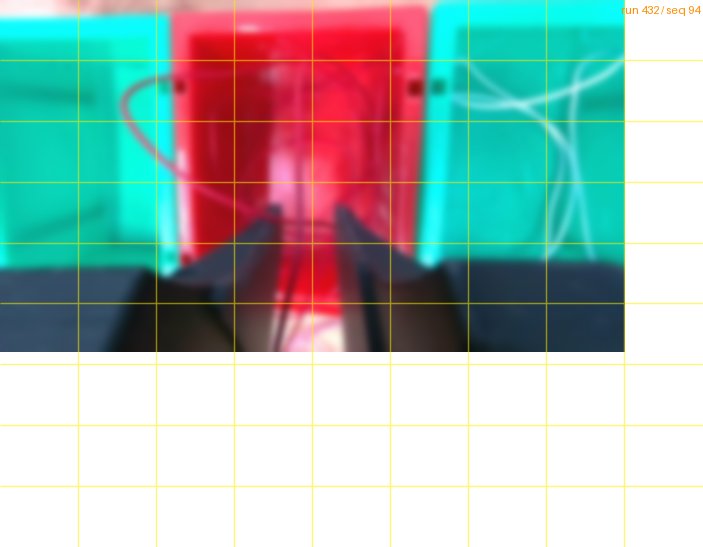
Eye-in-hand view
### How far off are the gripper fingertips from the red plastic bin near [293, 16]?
8.9 centimetres

